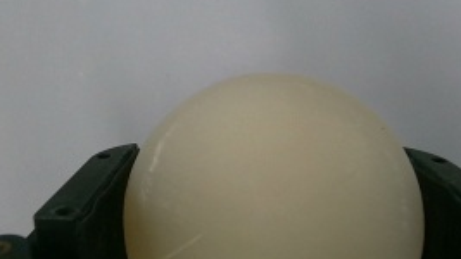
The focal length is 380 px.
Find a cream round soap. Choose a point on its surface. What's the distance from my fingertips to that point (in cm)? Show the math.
Where the fingertips would meet: at (257, 161), depth: about 11.2 cm
Cream round soap: at (275, 213), depth: about 7.3 cm
Forward = object depth - fingertip depth = 7.3 - 11.2 = -3.9 cm
Right of the fingertips: about 0.0 cm
Down from the fingertips: about 0.8 cm
Total distance = sqrt(forward^2 + right^2 + down^2) = sqrt((-3.9)^2 + 0.0^2 + 0.8^2) = 4.0 cm
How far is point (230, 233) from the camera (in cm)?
7.3
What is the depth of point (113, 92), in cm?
11.8
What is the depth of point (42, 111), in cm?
11.9
